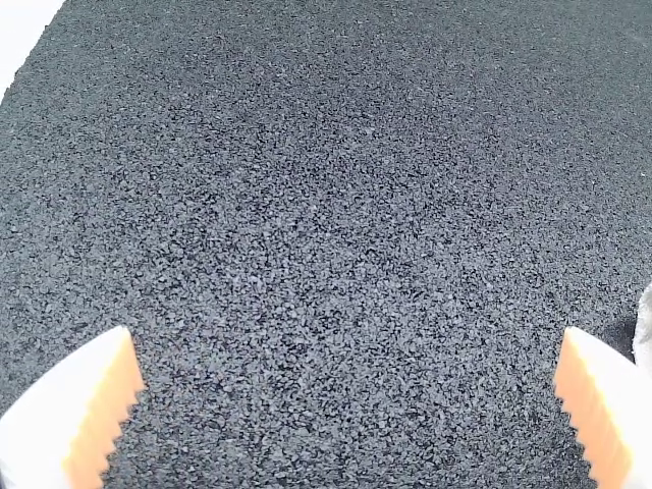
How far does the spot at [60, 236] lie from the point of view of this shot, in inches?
About 6.9 inches.
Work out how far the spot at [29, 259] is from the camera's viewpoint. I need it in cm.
Depth: 16.8 centimeters.
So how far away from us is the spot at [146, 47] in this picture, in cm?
Maybe 23.6 centimeters.
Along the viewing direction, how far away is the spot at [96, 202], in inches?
Maybe 7.3 inches.
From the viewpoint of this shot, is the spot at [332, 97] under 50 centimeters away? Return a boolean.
true
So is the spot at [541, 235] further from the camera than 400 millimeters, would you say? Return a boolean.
false
